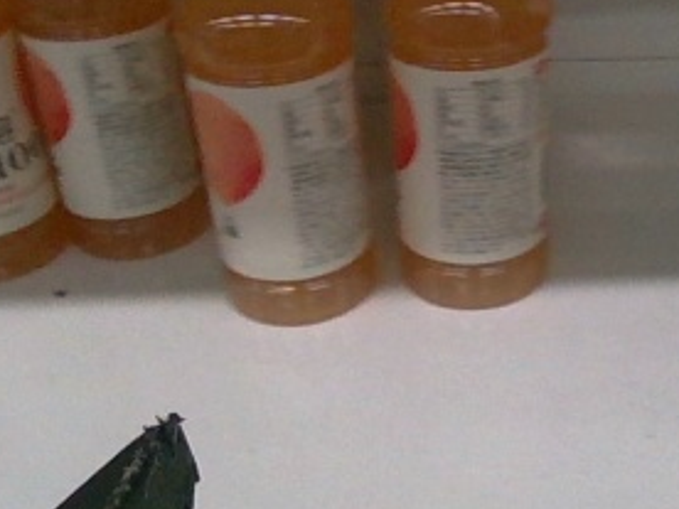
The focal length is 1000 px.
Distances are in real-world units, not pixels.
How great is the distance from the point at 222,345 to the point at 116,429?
0.05 metres

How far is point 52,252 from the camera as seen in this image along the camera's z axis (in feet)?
1.51

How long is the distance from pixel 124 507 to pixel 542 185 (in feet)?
1.05

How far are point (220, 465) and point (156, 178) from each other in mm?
147

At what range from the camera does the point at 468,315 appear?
1.304 ft

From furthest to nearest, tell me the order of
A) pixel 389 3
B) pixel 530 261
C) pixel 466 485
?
pixel 530 261 → pixel 389 3 → pixel 466 485

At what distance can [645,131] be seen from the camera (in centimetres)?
52.4

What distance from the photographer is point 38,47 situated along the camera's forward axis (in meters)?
0.41

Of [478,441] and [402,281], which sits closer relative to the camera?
[478,441]

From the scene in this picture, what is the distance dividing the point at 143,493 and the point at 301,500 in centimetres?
24.0

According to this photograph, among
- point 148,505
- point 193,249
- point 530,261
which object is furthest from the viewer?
point 193,249

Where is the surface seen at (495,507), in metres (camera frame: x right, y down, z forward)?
(0.049, 0.081, 0.310)

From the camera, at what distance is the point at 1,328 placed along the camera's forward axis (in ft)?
1.39

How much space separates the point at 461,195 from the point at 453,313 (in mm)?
53

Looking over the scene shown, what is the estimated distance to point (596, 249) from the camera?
0.43m

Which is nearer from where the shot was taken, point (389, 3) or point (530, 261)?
point (389, 3)

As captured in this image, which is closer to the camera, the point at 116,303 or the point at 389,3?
the point at 389,3

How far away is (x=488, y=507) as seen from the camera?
31.0 cm

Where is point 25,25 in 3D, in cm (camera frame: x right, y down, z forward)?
(-12.1, -9.0, 41.0)

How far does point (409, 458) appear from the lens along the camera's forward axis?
33.4 centimetres

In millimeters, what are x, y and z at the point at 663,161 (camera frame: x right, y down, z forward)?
(168, -48, 496)

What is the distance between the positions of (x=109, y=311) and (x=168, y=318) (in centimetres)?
2.6

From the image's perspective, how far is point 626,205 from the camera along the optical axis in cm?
46.2
